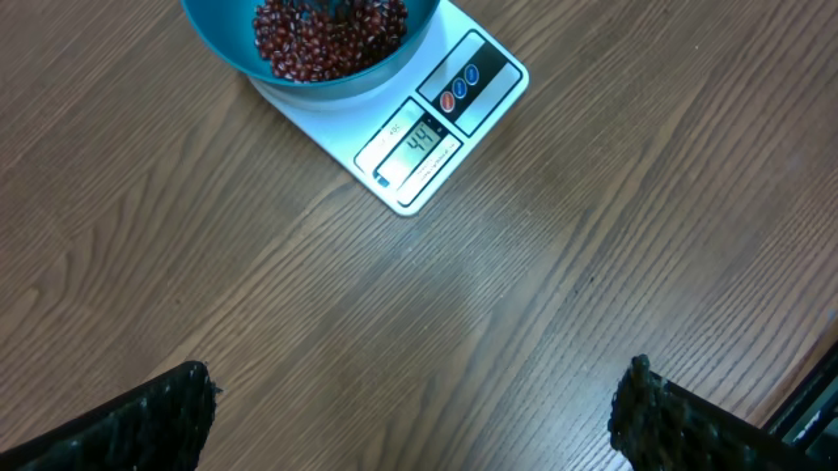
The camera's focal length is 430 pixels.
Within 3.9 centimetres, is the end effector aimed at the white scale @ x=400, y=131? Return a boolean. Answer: True
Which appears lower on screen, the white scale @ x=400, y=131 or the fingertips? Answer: The fingertips.
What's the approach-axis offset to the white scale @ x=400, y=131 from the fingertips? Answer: 25.5 centimetres.
